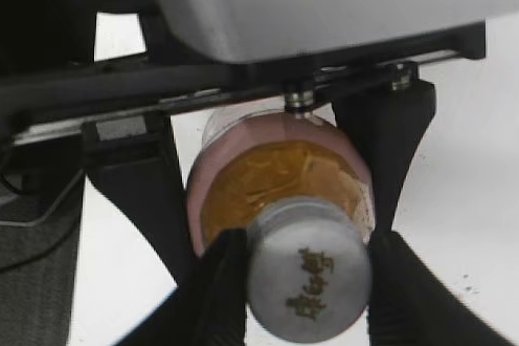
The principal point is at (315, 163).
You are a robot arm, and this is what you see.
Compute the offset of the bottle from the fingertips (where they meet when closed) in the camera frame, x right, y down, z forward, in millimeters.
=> [-10, -22, 22]
